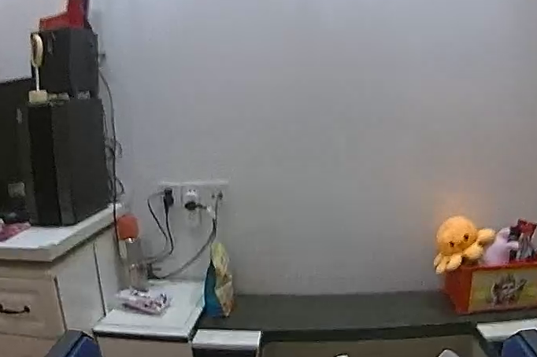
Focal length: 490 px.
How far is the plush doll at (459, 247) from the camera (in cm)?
146.1
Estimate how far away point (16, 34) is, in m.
1.50
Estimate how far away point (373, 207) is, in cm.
154.9
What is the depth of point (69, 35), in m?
1.23
